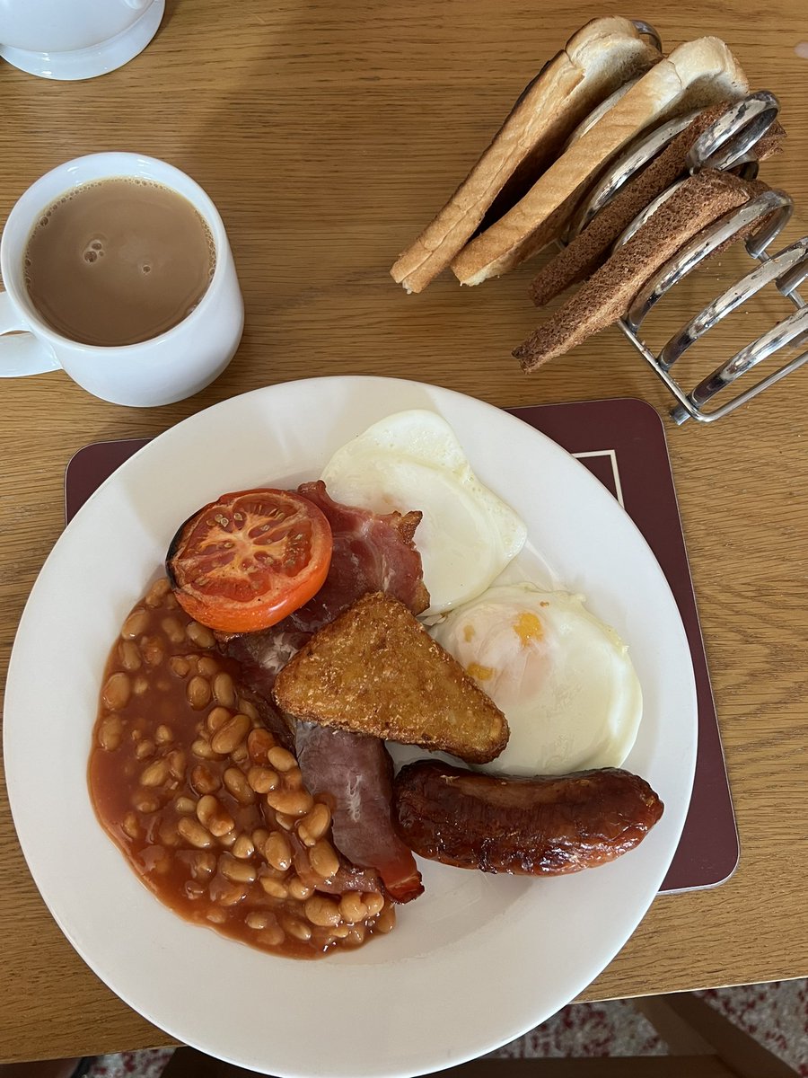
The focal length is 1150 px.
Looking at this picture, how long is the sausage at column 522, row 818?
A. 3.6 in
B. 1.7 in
A. 3.6 in
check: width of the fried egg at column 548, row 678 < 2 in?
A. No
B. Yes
A. No
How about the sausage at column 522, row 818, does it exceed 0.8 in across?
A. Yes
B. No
A. Yes
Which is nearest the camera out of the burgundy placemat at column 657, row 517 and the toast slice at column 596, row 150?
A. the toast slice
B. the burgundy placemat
A. the toast slice
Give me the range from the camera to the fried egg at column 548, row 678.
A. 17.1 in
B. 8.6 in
A. 17.1 in
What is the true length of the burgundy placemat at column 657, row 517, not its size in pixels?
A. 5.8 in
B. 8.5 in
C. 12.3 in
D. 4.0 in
C. 12.3 in
